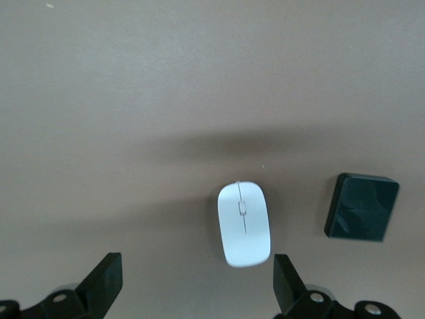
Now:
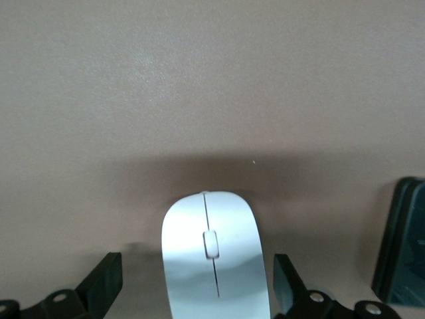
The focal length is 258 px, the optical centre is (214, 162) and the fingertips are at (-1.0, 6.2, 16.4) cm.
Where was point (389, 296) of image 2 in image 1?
[331, 230]
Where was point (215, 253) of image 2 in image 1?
[244, 211]
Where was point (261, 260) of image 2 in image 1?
[266, 216]
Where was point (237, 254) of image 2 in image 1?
[254, 211]
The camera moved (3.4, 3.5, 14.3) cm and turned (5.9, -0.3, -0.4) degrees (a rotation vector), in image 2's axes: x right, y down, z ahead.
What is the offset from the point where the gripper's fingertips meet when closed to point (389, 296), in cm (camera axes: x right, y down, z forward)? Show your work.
Match in image 1: (331, 230)
Lens distortion: small
With the camera's turn undone = (331, 230) rotated by (-5.9, 0.3, 0.4) degrees = (336, 260)
Parallax in x = 336 - 389 = -53 px
Pixels from centre = 336 - 214 = 122 px
Depth = (focal length * move right - pixels from centre * move ahead) / parallax = (258 * 3.4 - 122 * 14.3) / (-53) = (877.2 - 1744.6) / (-53) = -867.4 / (-53) = 16.4 cm
Right of the camera = (x - centre x) * depth / focal length = (389 - 214) * 16.4 / 258 = 11.1 cm
Down from the camera = (y - centre y) * depth / focal length = (296 - 162) * 16.4 / 258 = 8.5 cm
Offset = (right, down, depth) - fingertips = (11.1, 8.5, 16.4) - (-1.0, 6.2, 16.4) = (12.1, 2.3, 0.0) cm
Between the fingers? no
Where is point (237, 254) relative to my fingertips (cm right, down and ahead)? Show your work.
Match in image 1: (254, 211)
Lens distortion: small
With the camera's turn undone = (254, 211) rotated by (-5.9, 0.3, 0.4) degrees = (256, 240)
Parallax in x = 256 - 237 = 19 px
Pixels from centre = 256 - 214 = 42 px
Depth = (focal length * move right - pixels from centre * move ahead) / parallax = (258 * 3.4 - 42 * 14.3) / 19 = (877.2 - 600.6) / 19 = 276.6 / 19 = 14.6 cm
Right of the camera = (x - centre x) * depth / focal length = (237 - 214) * 14.6 / 258 = 1.3 cm
Down from the camera = (y - centre y) * depth / focal length = (254 - 162) * 14.6 / 258 = 5.2 cm
Offset = (right, down, depth) - fingertips = (1.3, 5.2, 14.6) - (-1.0, 6.2, 16.4) = (2.3, -1.0, -1.8) cm
Between the fingers? maybe
